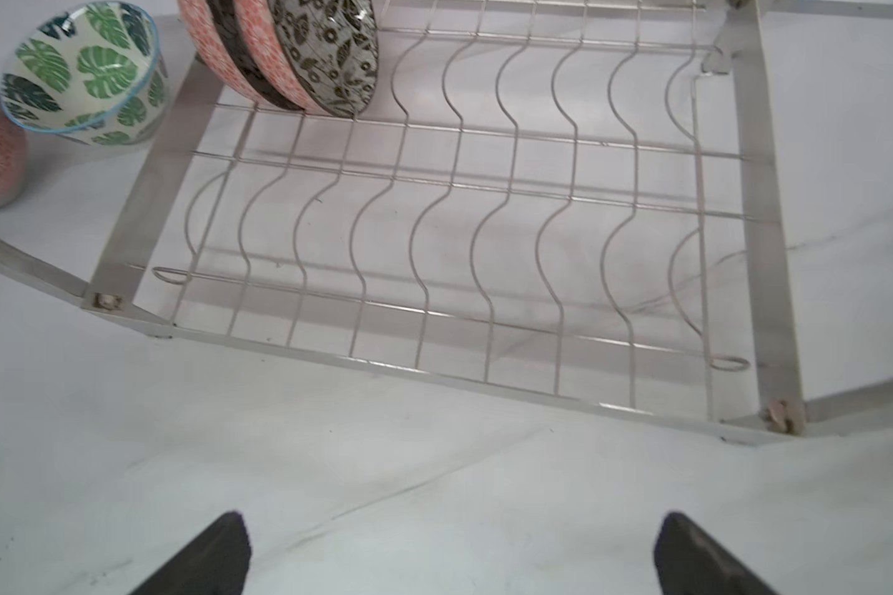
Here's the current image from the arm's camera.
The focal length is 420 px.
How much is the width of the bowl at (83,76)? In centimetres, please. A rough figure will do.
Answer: about 13 cm
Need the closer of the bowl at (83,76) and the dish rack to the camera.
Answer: the dish rack
